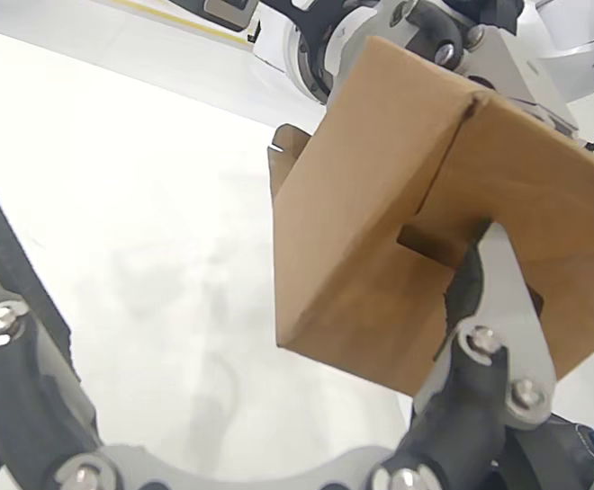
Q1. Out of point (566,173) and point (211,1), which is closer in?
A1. Point (566,173) is closest.

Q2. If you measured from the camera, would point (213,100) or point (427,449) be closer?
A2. The closer one is point (427,449).

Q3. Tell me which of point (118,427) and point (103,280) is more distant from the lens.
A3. Point (103,280) is the more distant one.

